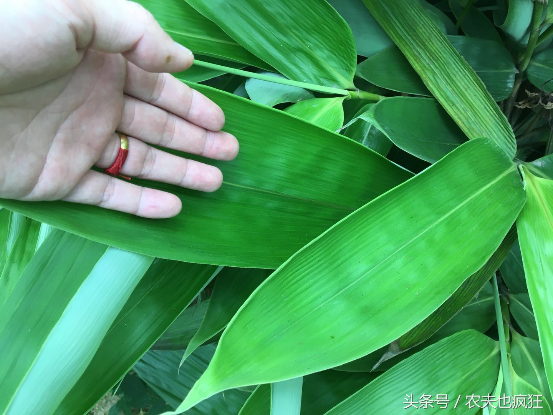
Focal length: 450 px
<question>Actual length of the green bamboo leaf at (366, 271), please. [cm]</question>
<answer>20.3</answer>
<question>Measure the red string ring for me, longest side. [cm]</question>
<answer>2.3</answer>
<question>Depth to the green plant stem at (292, 83), please. [cm]</question>
<answer>30.2</answer>
<question>How wide is the green plant stem at (292, 83), so I know how far to open the claw in cm?</question>
<answer>0.3</answer>
<question>How far is the red string ring from where the picture was taken in cm?</question>
<answer>24.7</answer>
